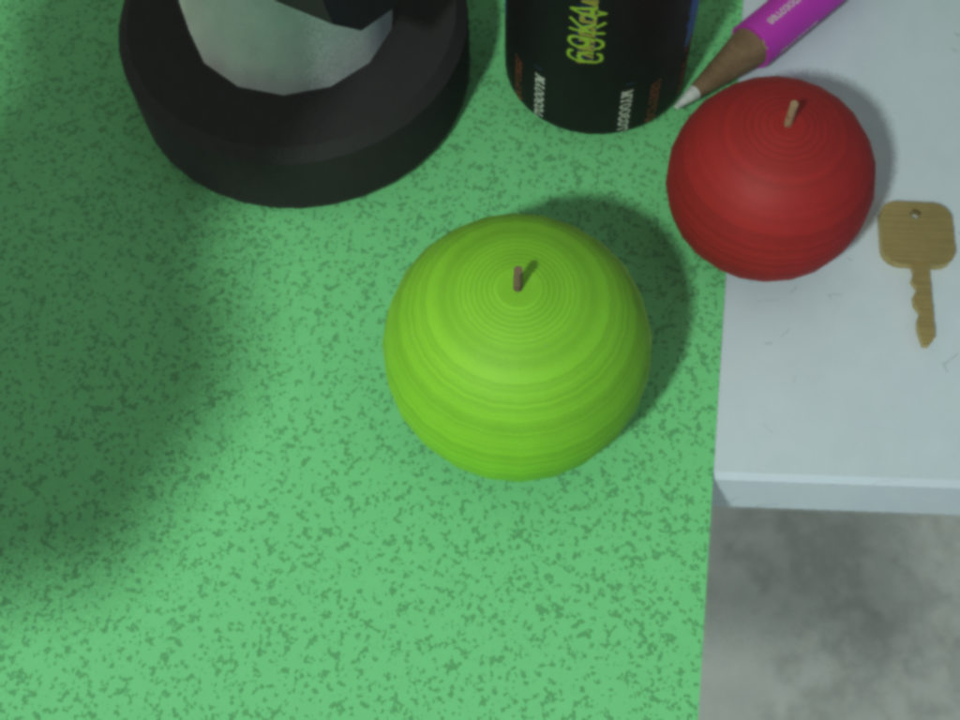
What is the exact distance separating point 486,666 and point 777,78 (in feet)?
0.671

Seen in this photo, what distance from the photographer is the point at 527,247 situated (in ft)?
1.183

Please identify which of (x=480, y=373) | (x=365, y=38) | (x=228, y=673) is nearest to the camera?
(x=480, y=373)

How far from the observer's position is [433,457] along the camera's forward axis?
1.349 ft

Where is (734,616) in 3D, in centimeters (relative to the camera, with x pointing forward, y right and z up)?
(121.8, 24.2, -24.4)

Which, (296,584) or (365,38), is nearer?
(296,584)

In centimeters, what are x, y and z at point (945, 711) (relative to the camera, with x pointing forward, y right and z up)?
(117.6, 42.7, -32.2)

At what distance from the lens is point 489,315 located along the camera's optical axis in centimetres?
35.1

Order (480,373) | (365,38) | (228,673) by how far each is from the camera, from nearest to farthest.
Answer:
(480,373) < (228,673) < (365,38)

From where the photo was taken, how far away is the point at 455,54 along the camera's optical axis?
44.0 cm

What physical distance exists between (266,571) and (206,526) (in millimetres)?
25

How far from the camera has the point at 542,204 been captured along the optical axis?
45.1 centimetres

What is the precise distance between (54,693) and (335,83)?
214mm

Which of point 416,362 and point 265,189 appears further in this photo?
point 265,189

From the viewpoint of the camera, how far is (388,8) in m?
0.392

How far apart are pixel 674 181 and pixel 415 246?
0.306ft

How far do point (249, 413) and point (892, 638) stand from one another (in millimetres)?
945

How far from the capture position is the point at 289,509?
1.328 ft

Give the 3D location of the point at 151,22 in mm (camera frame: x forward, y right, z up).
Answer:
(445, -114, 117)

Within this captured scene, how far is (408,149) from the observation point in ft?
1.451

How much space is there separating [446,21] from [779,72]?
127 millimetres

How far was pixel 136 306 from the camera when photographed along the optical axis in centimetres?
43.7

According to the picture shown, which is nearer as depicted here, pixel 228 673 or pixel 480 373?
pixel 480 373
